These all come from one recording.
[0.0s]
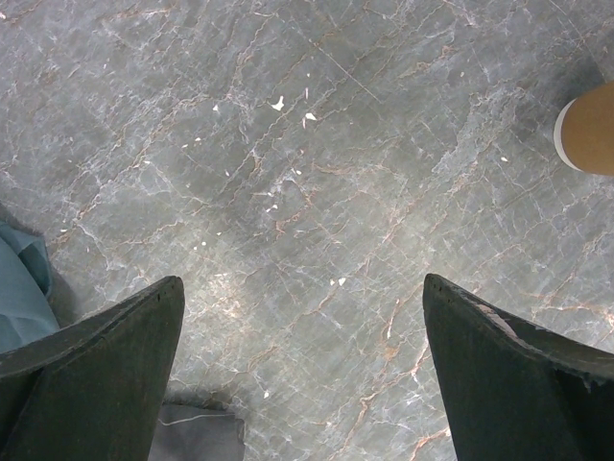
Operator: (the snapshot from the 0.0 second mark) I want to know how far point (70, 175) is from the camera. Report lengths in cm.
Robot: 30.0
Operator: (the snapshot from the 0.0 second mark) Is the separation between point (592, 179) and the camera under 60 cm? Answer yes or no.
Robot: Yes
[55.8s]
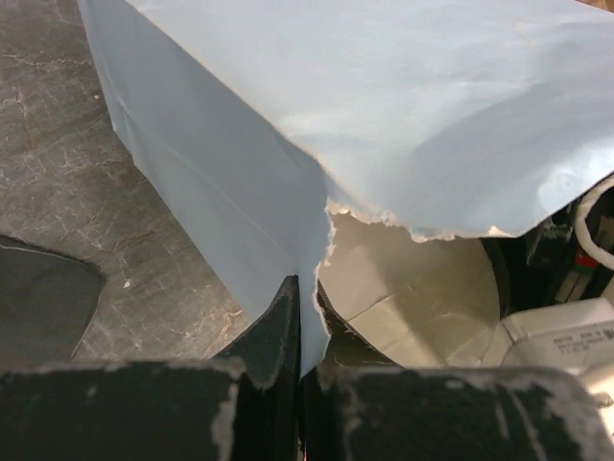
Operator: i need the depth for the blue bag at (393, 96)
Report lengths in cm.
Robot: 12.9
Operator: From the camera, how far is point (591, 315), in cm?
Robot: 14.1
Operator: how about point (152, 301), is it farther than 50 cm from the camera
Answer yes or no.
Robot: No
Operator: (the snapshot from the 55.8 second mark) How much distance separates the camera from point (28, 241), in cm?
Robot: 26.2
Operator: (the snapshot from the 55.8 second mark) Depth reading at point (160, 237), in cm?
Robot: 30.3
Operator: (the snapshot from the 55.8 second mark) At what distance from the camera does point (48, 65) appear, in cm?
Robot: 27.0
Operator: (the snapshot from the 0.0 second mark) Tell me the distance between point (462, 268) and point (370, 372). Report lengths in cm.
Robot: 11.4
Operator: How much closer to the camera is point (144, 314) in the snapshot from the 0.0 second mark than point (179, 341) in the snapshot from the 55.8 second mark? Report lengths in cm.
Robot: 19.7
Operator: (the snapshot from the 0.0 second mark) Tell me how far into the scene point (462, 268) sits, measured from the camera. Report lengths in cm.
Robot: 33.8
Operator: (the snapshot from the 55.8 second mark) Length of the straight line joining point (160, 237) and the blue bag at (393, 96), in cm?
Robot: 22.5
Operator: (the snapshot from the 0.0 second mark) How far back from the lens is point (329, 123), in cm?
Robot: 31.4
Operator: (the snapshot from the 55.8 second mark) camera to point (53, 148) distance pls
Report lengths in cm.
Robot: 27.0
